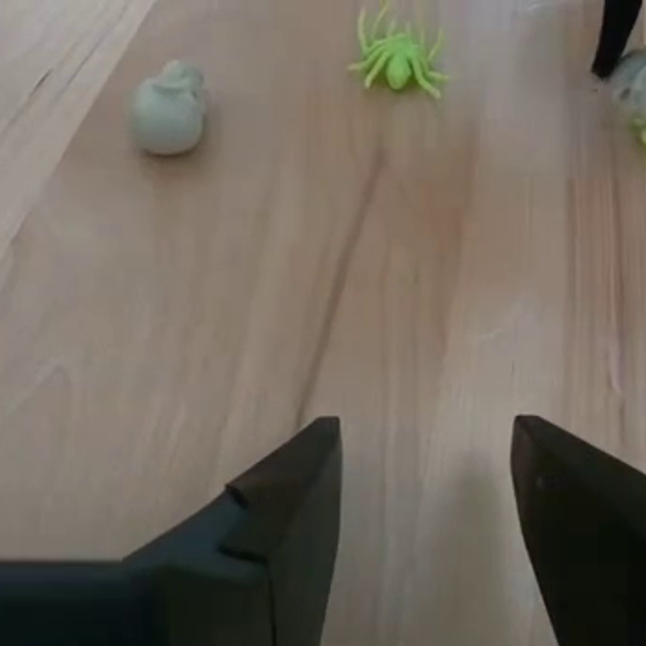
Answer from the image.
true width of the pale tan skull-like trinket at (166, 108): 16 millimetres
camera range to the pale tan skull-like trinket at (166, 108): 136 millimetres
